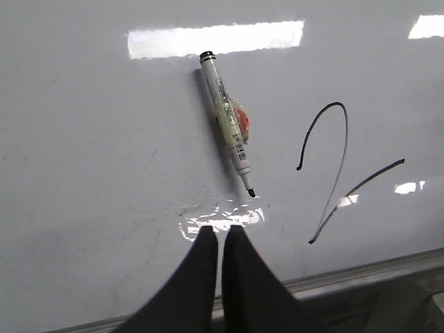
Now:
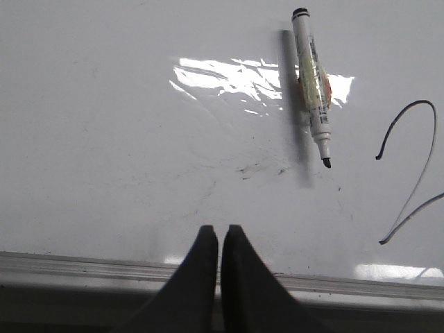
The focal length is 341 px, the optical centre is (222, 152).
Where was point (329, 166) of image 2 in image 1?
[253, 196]
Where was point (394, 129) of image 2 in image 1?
[310, 137]
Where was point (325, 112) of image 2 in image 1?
[242, 149]
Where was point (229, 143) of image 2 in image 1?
[165, 193]
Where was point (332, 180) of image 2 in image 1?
[261, 200]
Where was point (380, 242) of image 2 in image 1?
[309, 242]
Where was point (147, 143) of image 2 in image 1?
[90, 215]
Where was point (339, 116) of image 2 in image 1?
[258, 138]
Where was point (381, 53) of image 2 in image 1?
[290, 66]
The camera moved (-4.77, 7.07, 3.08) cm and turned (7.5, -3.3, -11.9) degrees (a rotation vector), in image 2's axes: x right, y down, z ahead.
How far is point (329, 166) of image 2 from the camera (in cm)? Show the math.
In image 1: (253, 196)
Lens distortion: small
Corrected for the turn = (253, 196) rotated by (-7.5, 3.3, 11.9) degrees = (259, 250)
Shift in y = 250 - 166 = 84 px
Pixels from centre = 250 - 152 = 98 px
Depth = (focal length × move down - pixels from centre × move ahead) / shift = (341 × 7.07 - 98 × 3.08) / 84 = (2410.87 - 301.84) / 84 = 2109.03 / 84 = 25.1 cm
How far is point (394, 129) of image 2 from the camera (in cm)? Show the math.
In image 1: (310, 137)
Lens distortion: small
Corrected for the turn = (310, 137) rotated by (-7.5, 3.3, 11.9) degrees = (328, 203)
Shift in y = 203 - 129 = 74 px
Pixels from centre = 203 - 152 = 51 px
Depth = (focal length × move down - pixels from centre × move ahead) / shift = (341 × 7.07 - 51 × 3.08) / 74 = (2410.87 - 157.08) / 74 = 2253.79 / 74 = 30.5 cm
